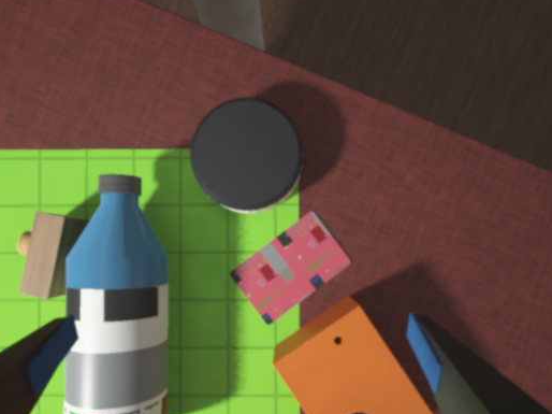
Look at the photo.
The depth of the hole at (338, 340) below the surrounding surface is 1.0 cm.
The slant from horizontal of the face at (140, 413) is 47 deg.
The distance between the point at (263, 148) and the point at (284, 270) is 9.9 cm.
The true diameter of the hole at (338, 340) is 0.6 cm.
